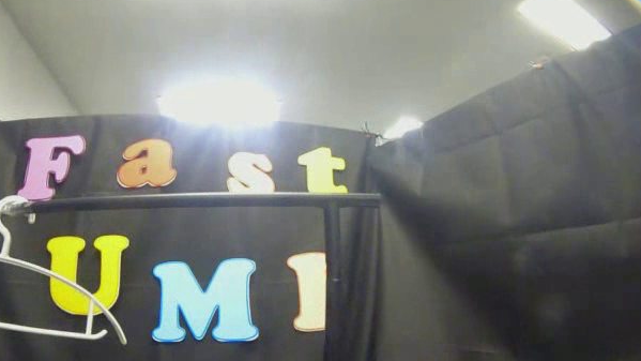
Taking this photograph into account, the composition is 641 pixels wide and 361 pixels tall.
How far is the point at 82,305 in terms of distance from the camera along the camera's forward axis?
80.8 centimetres

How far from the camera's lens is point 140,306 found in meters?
0.867

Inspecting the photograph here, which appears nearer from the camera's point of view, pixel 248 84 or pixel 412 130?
pixel 412 130

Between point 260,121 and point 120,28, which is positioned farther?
point 120,28

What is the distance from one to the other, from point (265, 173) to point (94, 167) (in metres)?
0.654

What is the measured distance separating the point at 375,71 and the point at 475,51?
97.6cm

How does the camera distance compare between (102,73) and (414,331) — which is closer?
(414,331)

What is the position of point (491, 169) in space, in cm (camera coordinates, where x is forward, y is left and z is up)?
(81.9, -45.2, 5.8)

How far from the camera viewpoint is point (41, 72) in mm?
2047

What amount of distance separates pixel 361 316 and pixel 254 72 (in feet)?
8.180

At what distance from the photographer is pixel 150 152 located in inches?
46.49

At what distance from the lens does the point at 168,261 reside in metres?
0.973

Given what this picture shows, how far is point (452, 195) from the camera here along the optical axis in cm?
92.1

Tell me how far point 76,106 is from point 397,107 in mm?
3168

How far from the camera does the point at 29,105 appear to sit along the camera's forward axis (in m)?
1.989

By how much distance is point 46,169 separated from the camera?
1.000 meters

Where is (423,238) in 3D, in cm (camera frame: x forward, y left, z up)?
(99.7, -31.8, -18.0)
